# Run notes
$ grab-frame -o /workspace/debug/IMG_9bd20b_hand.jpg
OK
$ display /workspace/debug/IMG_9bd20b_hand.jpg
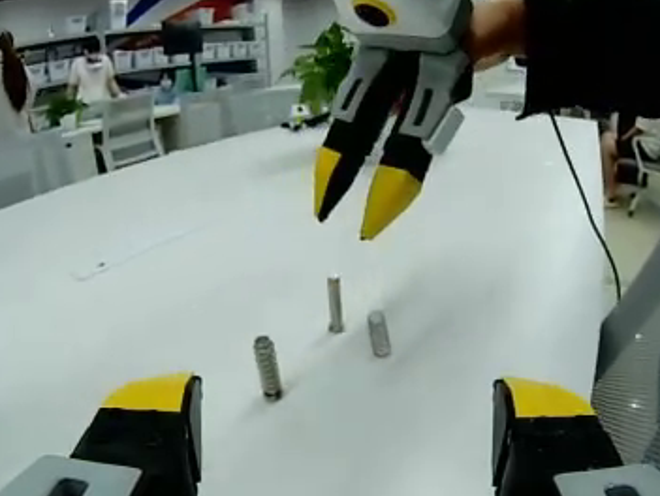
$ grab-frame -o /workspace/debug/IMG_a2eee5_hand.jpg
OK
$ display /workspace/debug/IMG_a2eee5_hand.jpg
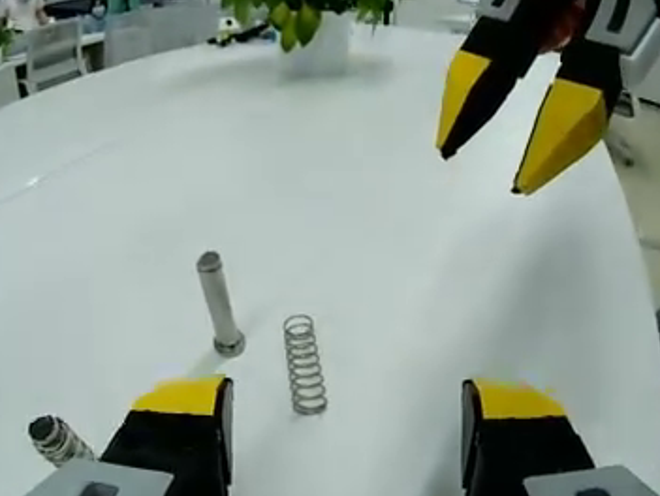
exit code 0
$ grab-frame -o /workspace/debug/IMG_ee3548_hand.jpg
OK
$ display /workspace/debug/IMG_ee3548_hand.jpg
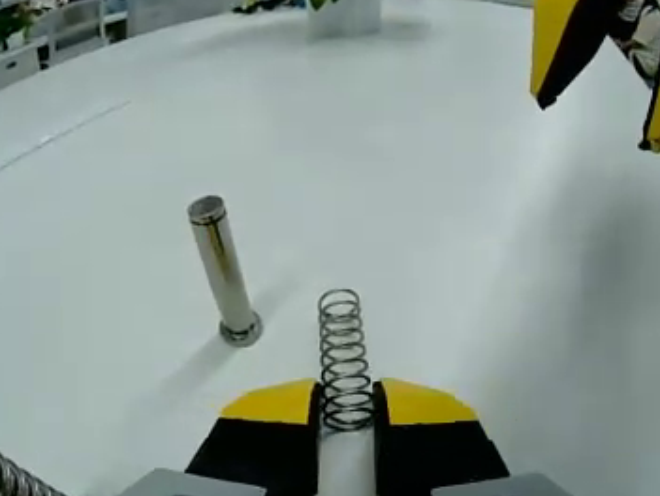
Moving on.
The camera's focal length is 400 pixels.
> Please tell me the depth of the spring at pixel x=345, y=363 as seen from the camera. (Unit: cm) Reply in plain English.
Estimated at 13.7 centimeters.
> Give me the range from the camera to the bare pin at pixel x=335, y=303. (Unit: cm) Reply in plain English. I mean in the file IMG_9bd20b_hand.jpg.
The depth is 35.8 centimeters.
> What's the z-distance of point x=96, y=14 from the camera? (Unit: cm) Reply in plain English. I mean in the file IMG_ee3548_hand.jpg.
About 214.4 centimeters.
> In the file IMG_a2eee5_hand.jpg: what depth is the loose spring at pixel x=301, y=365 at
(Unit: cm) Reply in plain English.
The loose spring at pixel x=301, y=365 sits about 19.0 centimeters away.
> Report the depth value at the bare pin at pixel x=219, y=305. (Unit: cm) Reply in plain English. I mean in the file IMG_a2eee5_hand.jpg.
Approximately 17.9 centimeters.
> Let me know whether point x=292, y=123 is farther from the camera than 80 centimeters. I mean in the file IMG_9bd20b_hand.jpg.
yep
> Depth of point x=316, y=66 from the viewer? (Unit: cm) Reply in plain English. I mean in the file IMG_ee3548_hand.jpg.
Depth: 45.2 centimeters.
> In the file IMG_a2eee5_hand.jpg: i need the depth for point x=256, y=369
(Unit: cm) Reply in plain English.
Its depth is about 19.0 centimeters.
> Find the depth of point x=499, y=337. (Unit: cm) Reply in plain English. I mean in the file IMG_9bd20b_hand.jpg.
Maybe 33.6 centimeters.
